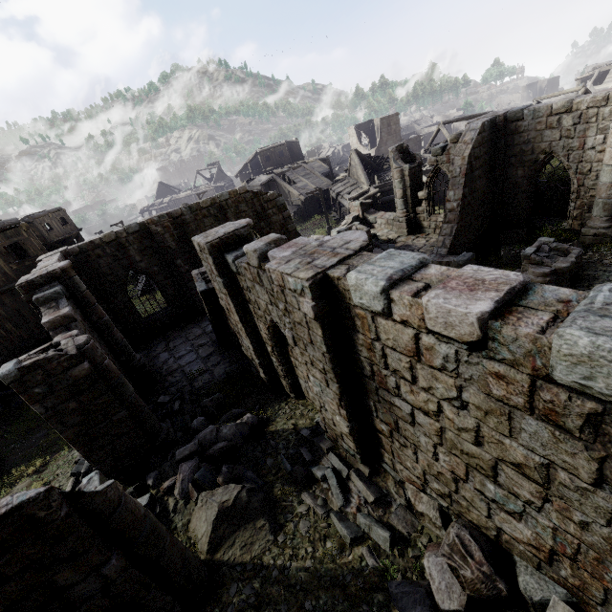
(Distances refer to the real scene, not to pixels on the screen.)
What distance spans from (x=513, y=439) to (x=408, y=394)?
4.33ft

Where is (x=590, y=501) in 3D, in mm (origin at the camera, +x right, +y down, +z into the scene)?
(2499, 1717, 2688)

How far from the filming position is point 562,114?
12.1m

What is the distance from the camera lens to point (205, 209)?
17.4 m

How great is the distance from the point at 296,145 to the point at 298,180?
1586cm

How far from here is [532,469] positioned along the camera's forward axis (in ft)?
10.0

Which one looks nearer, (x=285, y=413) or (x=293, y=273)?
(x=293, y=273)

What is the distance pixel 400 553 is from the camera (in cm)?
508

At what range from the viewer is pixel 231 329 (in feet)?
41.4

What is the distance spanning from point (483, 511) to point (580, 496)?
175cm

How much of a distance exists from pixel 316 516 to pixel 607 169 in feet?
50.8

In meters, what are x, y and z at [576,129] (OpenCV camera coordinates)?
(10.64, -6.95, 12.05)

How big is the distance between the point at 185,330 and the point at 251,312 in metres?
10.0

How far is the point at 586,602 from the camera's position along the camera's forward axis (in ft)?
11.1

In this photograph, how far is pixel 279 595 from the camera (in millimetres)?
5035

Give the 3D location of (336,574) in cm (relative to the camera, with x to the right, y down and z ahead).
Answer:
(50, 445, 507)

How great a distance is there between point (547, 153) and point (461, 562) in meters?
15.8

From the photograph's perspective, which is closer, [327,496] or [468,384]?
[468,384]

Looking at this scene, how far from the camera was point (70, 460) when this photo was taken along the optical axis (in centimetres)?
1091

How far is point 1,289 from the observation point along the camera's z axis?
1598cm

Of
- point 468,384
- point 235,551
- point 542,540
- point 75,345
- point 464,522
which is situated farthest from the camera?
point 75,345

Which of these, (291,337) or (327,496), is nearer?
(291,337)

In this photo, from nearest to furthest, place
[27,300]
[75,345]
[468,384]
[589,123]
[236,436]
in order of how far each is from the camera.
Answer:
[468,384]
[75,345]
[236,436]
[27,300]
[589,123]
